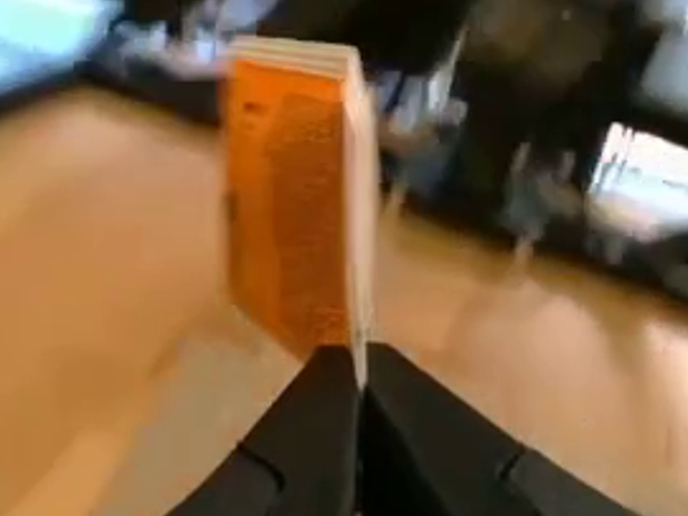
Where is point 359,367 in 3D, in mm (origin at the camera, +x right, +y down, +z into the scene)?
(2, 13, 98)

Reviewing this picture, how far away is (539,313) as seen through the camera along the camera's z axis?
601 mm

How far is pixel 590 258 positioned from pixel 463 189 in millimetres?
113

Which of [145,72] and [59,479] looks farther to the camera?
[145,72]

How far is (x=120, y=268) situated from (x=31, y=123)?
215 millimetres

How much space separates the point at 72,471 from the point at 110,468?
17mm

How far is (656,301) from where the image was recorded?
664mm

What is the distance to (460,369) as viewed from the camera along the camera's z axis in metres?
0.516

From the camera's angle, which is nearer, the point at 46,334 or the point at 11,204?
the point at 46,334

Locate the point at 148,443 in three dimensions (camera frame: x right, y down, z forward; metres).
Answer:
(-0.095, 0.090, 0.393)

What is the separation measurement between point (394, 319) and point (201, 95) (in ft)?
1.039

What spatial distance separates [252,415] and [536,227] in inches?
12.96

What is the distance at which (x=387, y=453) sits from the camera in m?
0.086

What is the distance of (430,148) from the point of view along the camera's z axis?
730 mm

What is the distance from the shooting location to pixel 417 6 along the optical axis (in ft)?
0.714

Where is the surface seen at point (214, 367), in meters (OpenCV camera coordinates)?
(-0.073, 0.061, 0.456)

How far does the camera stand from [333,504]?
65mm

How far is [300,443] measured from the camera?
76mm

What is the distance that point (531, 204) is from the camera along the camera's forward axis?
2.255 ft

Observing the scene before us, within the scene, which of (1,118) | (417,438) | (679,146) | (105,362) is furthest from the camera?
(679,146)

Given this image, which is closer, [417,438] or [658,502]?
[417,438]

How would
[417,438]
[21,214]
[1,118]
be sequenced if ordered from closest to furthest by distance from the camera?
[417,438], [21,214], [1,118]

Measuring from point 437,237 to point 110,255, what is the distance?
0.265 metres
